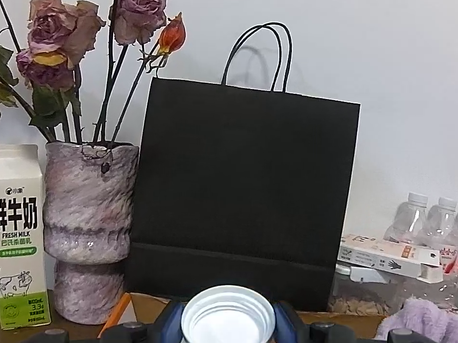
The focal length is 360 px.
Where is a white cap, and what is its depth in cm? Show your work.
Pixel: (228, 330)
Edge pixels: (181, 327), (274, 327)
Size in the image = 274 - 181 = 93 px
True size ≈ 3.7 cm
Depth = focal length * true size / size in the image = 360 * 3.7 / 93 = 14.3 cm
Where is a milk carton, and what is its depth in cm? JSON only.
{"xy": [17, 237], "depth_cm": 38.3}
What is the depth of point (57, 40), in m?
0.29
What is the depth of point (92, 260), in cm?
41.9
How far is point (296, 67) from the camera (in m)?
0.49
